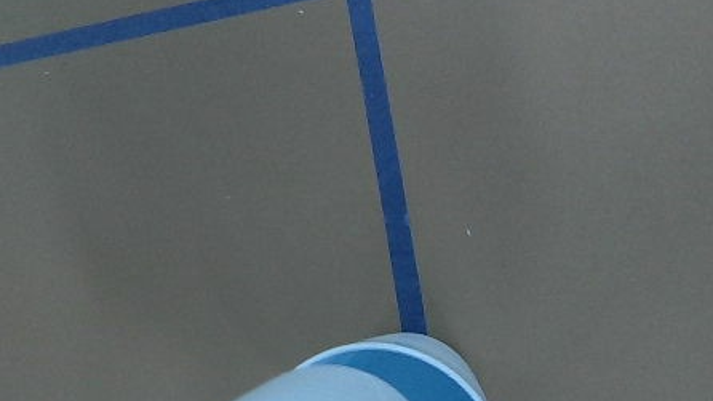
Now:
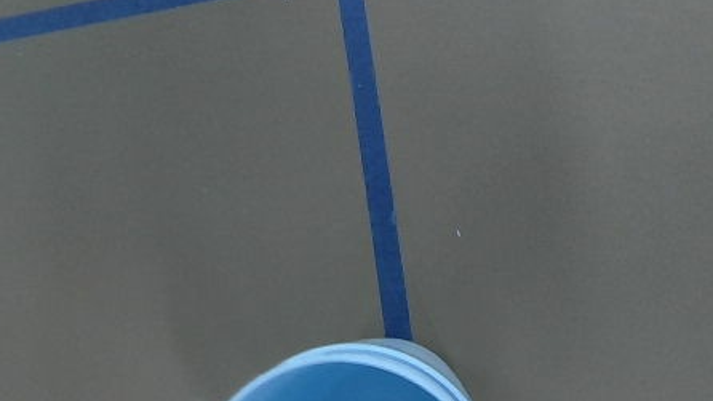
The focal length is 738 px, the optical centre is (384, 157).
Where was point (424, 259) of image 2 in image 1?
[437, 259]
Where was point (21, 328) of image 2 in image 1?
[58, 332]
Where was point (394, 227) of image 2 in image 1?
[408, 229]
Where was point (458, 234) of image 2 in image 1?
[468, 234]
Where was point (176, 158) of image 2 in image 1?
[200, 169]
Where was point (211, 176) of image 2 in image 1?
[234, 185]
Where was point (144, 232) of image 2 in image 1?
[172, 239]
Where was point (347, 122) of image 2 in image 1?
[361, 130]
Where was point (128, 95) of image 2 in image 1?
[152, 109]
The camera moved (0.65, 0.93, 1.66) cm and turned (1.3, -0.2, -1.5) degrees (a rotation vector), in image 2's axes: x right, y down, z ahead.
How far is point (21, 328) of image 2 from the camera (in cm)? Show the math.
Match in image 1: (58, 332)
Lens distortion: small
With the camera's turn undone = (58, 332) rotated by (-1.3, 0.2, 1.5) degrees = (55, 341)
Disparity in x = 55 - 21 = 34 px
Pixels from centre = 55 - 384 = -329 px
Depth = (focal length · move right - pixels from centre · move ahead) / disparity = (738 · 0.65 - (-329) · 1.66) / 34 = (479.7 - (-546.14)) / 34 = 1025.84 / 34 = 30.2 cm
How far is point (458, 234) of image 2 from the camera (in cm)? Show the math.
Match in image 1: (468, 234)
Lens distortion: small
With the camera's turn undone = (468, 234) rotated by (-1.3, 0.2, 1.5) degrees = (469, 253)
Disparity in y = 253 - 234 = 19 px
Pixels from centre = 253 - 157 = 96 px
Depth = (focal length · move down - pixels from centre · move ahead) / disparity = (738 · 0.93 - 96 · 1.66) / 19 = (686.34 - 159.36) / 19 = 526.98 / 19 = 27.7 cm
